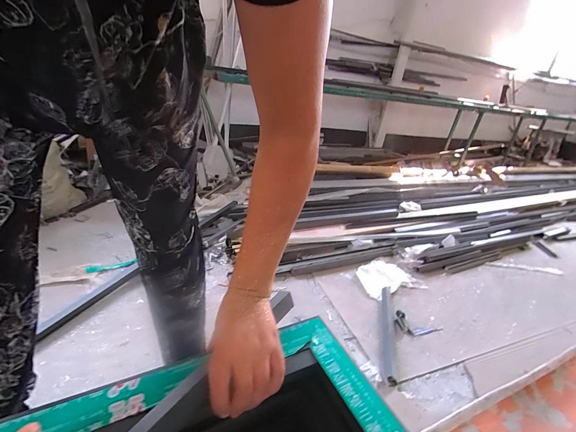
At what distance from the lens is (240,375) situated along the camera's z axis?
1.061 ft

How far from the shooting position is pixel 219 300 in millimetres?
1065

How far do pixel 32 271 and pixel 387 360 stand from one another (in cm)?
88.6

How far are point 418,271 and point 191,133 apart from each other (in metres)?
1.17

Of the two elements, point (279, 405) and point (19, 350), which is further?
point (19, 350)

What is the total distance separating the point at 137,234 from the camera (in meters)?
0.51

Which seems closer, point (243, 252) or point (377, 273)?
point (243, 252)

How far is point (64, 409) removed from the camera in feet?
0.97

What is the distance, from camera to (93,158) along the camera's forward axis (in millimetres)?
1828

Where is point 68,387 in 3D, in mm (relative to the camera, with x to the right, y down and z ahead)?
(-533, 417, 697)

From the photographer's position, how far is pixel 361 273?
49.25 inches

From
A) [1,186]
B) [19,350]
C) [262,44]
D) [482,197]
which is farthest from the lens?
[482,197]

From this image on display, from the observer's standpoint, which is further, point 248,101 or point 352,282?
point 248,101

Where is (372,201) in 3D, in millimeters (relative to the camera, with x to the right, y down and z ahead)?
(571, -94, 1936)

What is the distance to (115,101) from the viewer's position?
417 mm

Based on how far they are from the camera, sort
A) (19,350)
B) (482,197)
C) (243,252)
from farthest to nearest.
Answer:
(482,197) → (19,350) → (243,252)

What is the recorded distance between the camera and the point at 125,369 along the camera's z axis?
2.447ft

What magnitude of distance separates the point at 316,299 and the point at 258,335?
77.4 cm

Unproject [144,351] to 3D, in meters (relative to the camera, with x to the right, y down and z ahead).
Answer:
(-0.395, 0.372, 0.791)

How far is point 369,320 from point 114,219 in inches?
50.71

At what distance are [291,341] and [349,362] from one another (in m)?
0.08

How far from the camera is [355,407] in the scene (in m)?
0.34

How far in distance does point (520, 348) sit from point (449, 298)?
268 mm
